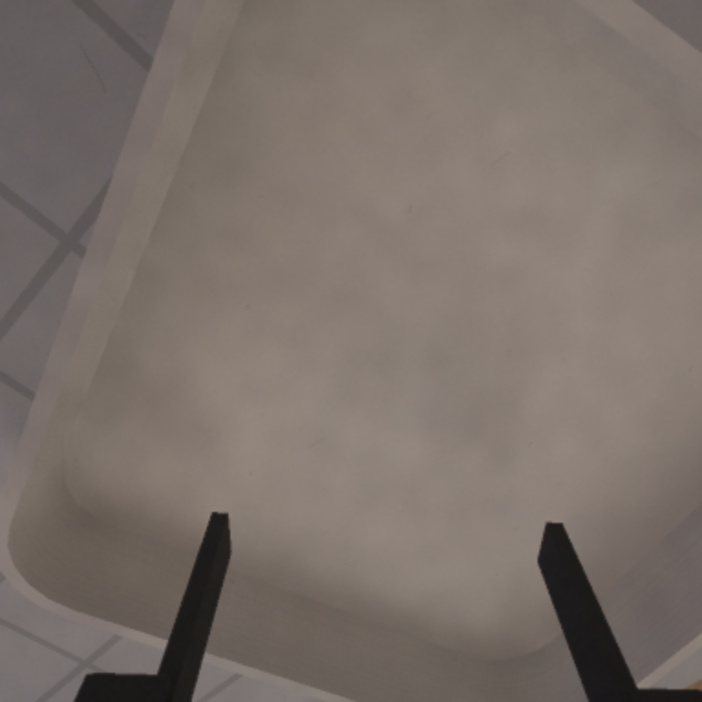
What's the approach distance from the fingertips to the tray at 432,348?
0.016 m.
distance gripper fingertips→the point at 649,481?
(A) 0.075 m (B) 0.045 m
(A) 0.075 m
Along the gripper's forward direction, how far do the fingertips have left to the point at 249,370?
0.016 m.
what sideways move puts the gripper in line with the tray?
Right 0.011 m.
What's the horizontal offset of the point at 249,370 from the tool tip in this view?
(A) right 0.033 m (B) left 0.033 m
(B) left 0.033 m
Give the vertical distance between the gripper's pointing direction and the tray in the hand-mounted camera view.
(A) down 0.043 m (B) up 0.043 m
(B) up 0.043 m
